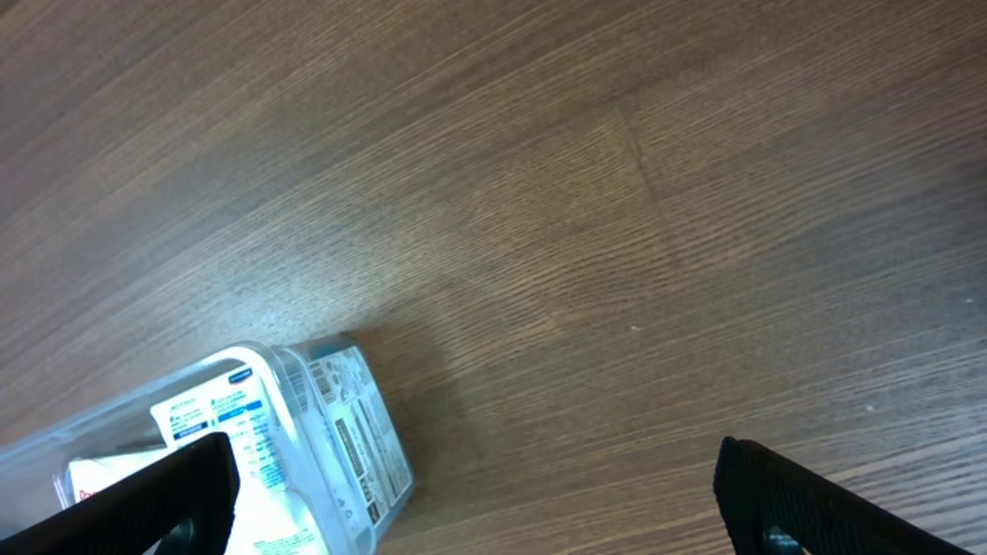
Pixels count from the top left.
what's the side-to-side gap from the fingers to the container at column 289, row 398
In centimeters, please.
For the container at column 289, row 398: 9.5 centimeters left.
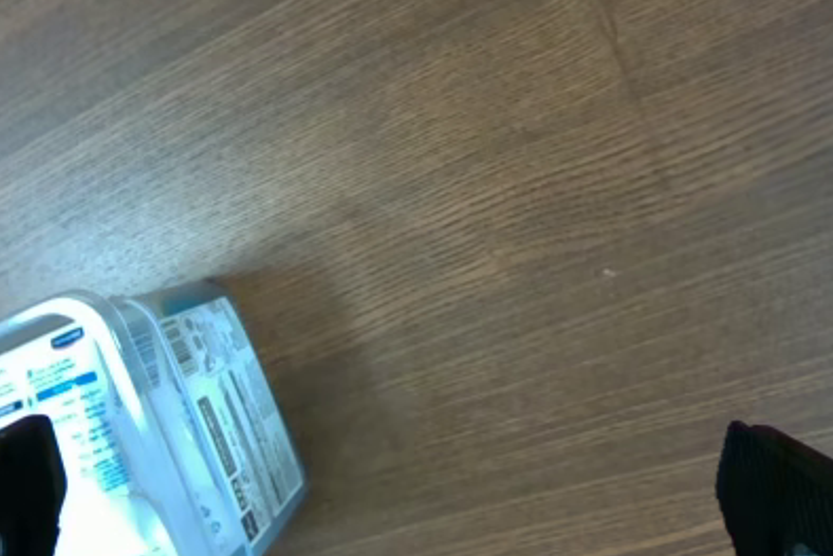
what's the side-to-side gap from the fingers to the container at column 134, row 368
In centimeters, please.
For the container at column 134, row 368: 9.5 centimeters left.
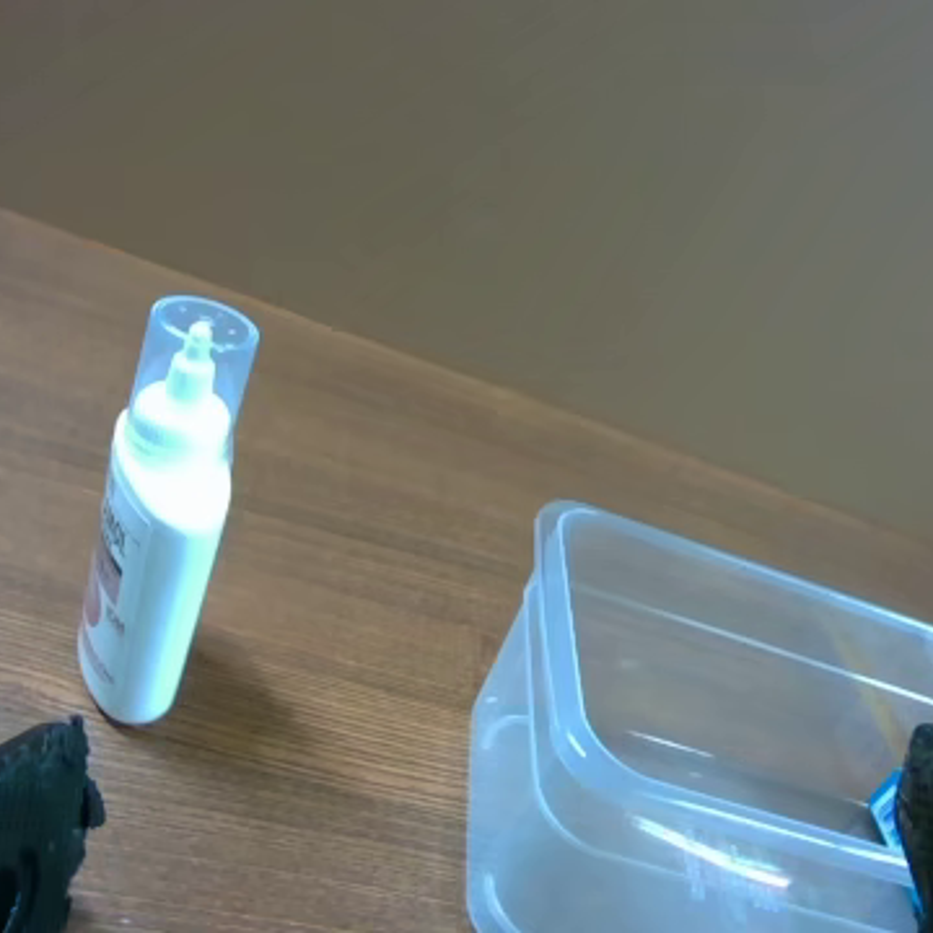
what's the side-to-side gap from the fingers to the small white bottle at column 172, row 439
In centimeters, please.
For the small white bottle at column 172, row 439: 9.2 centimeters left.
